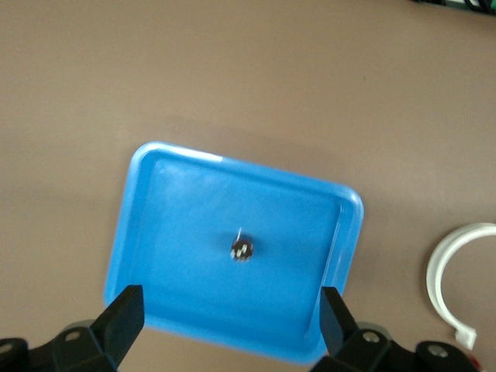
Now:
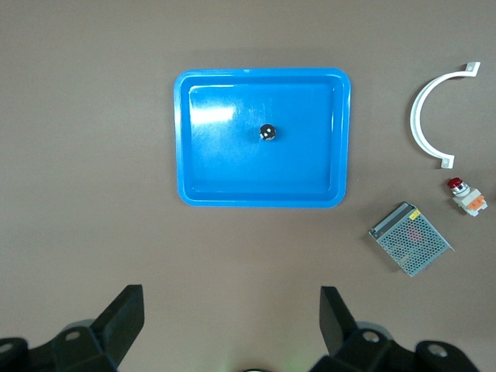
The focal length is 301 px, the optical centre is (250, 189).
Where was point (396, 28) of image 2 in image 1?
[433, 154]
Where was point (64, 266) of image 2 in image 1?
out of view
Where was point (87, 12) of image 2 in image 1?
[47, 33]
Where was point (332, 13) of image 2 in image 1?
[358, 116]
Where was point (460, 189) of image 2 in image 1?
out of view
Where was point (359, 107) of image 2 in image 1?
[367, 239]
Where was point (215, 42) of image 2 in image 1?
[202, 112]
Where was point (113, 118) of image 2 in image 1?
[43, 173]
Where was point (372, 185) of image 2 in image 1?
hidden
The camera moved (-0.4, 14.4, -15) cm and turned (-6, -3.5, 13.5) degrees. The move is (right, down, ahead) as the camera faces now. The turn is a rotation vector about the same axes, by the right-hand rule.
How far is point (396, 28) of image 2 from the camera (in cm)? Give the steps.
Same point in image 1: (433, 154)
Lens distortion: small
Corrected for the turn = (433, 154) rotated by (6, 3.5, -13.5) degrees = (446, 73)
Shift in x = 446 - 396 = 50 px
Pixels from centre = 446 - 250 = 196 px
Depth = (focal length · move right - pixels from centre · move ahead) / shift = (301 · (-0.4) - 196 · (-15)) / 50 = (-120.4 - (-2940)) / 50 = 2819.6 / 50 = 56.4 cm
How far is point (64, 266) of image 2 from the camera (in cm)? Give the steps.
Same point in image 1: out of view, so can't triangulate
Depth by eye ≈ 68.2 cm
